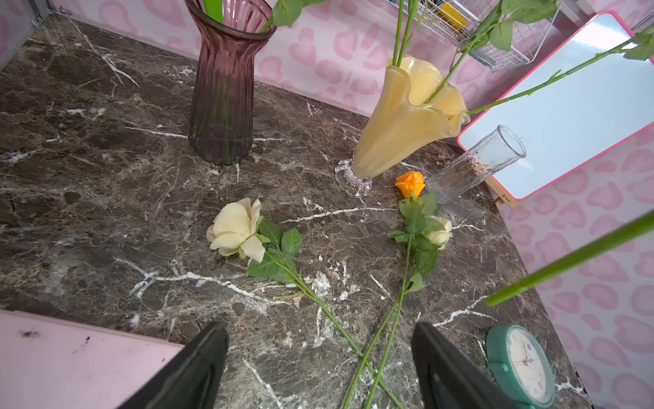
does the gripper need to shift left to line up with the cream rose near <235, 230>
(A) No
(B) Yes
-> B
gripper pushed 8 centimeters where it points... still short of the cream rose near <235, 230>?
(A) No
(B) Yes
-> B
